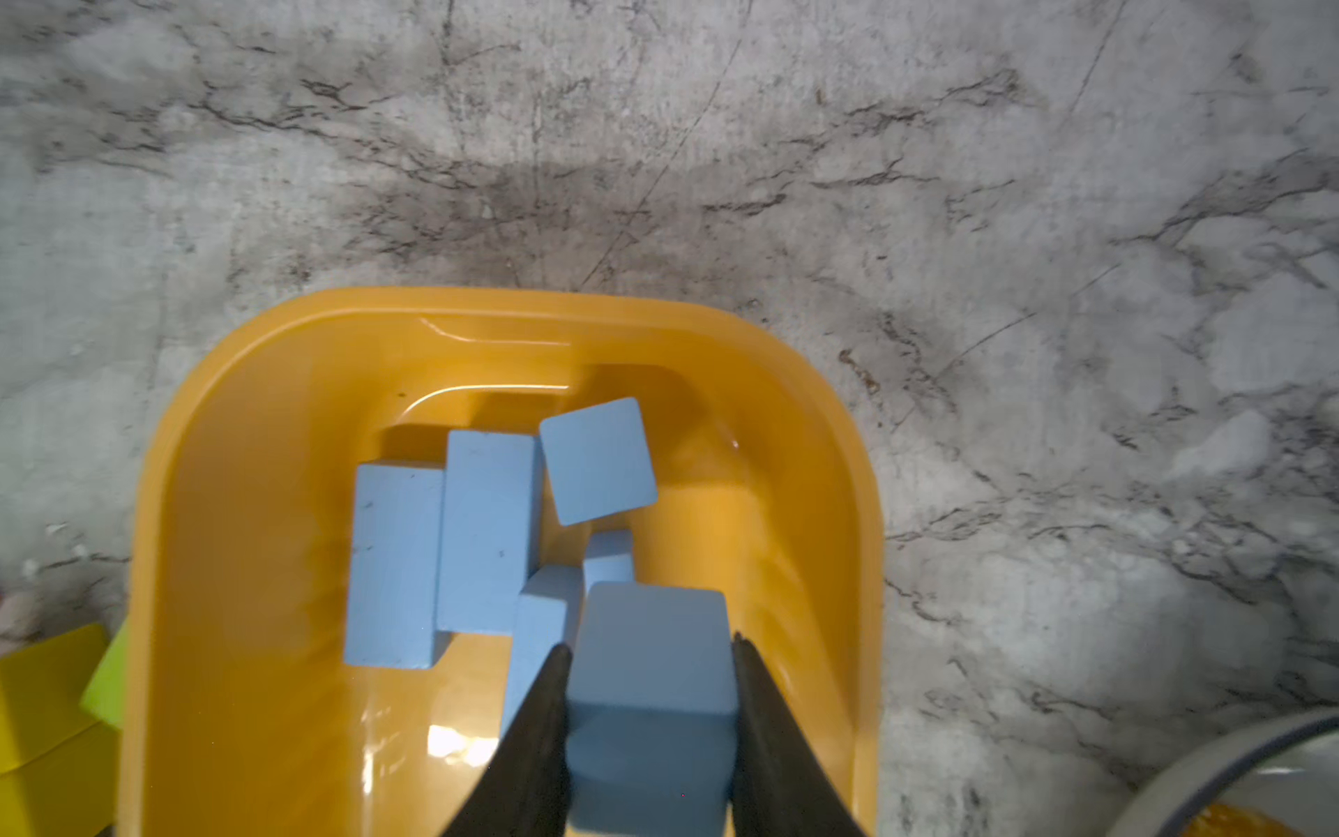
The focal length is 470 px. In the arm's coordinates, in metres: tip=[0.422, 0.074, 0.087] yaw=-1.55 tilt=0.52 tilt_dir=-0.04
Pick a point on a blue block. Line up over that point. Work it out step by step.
Blue block: at (651, 689)
Spot straight below the gripper: (655, 673)
Offset right in the image ≈ -0.001 m
Offset up in the image ≈ 0.007 m, after correcting for the viewing angle (in raw pixels, the point is below the landing spot)
Image right, in the arm's axes = (cos(yaw), sin(yaw)) = (cos(-1.55), sin(-1.55)) = (0.021, -1.000)
Image up, in the arm's axes = (-sin(yaw), cos(yaw)) = (1.000, 0.021)
Move = offset right * image right + offset up * image up = -0.001 * (0.021, -1.000) + 0.007 * (1.000, 0.021) = (0.007, 0.001) m
Target = tip + move = (0.422, 0.074) + (0.007, 0.001) = (0.429, 0.075) m
Distance to move = sqrt(0.007^2 + 0.001^2) = 0.007 m
Lined up already (within 0.02 m)? 0.007 < 0.02, so yes
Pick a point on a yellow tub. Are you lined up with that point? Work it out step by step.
Yellow tub: at (508, 304)
Spot straight below the gripper: (655, 673)
Offset right in the image ≈ -0.033 m
Offset up in the image ≈ 0.072 m
Image right, in the arm's axes = (cos(yaw), sin(yaw)) = (cos(-1.55), sin(-1.55)) = (0.021, -1.000)
Image up, in the arm's axes = (-sin(yaw), cos(yaw)) = (1.000, 0.021)
Move = offset right * image right + offset up * image up = -0.033 * (0.021, -1.000) + 0.072 * (1.000, 0.021) = (0.071, 0.035) m
Target = tip + move = (0.422, 0.074) + (0.071, 0.035) = (0.493, 0.109) m
Distance to move = sqrt(0.071^2 + 0.035^2) = 0.079 m
Lined up (within 0.02 m)? 0.079 >= 0.02, so no
